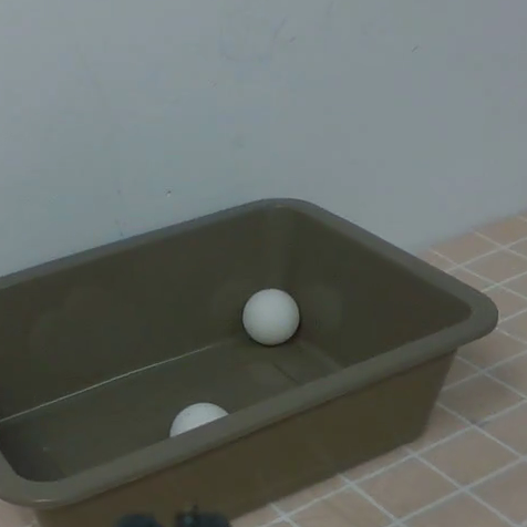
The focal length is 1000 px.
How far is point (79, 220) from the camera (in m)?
0.67
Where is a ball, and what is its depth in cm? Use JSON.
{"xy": [271, 309], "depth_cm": 69.4}
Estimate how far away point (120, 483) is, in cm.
46.5
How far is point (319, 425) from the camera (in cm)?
53.8
